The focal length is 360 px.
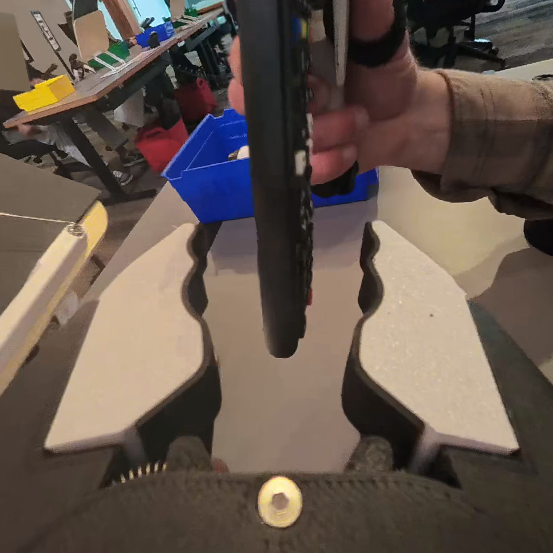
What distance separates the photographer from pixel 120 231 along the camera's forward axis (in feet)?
7.424

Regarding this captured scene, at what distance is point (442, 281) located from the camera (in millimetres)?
96

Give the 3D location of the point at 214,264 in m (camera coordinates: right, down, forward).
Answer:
(-0.085, -0.020, 0.493)

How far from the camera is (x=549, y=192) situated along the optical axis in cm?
27.9

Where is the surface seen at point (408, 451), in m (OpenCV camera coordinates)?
(0.024, 0.031, 0.067)

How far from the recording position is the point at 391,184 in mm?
491

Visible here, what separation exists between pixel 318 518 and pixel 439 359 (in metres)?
0.041

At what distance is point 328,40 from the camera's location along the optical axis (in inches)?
7.03

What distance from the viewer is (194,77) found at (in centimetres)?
332.4

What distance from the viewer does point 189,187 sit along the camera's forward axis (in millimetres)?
512

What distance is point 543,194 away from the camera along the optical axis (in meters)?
0.281

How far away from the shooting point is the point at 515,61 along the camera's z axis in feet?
7.353

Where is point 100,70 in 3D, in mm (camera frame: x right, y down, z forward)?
(-1294, -1522, 2540)

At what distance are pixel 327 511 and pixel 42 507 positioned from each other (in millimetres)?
41

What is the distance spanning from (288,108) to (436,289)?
64 mm
